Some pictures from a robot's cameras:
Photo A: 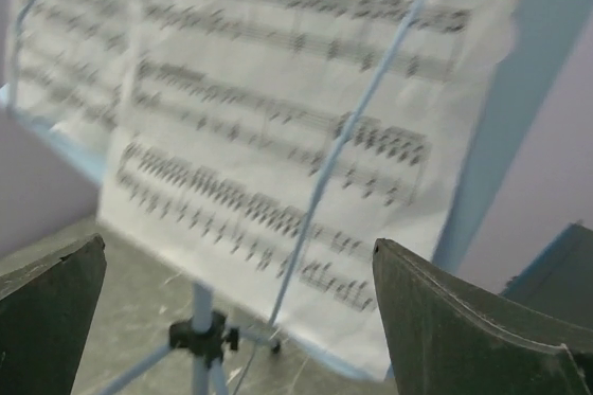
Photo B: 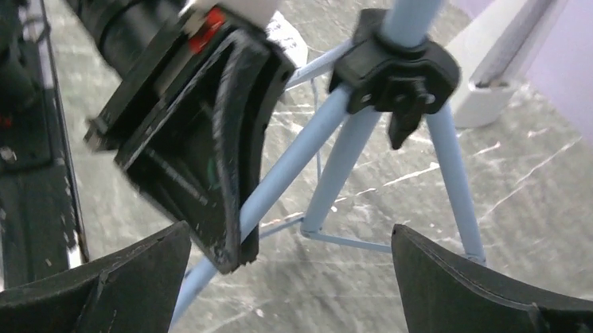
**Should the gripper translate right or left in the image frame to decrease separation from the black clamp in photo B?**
right

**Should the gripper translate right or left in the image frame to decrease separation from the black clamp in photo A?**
left

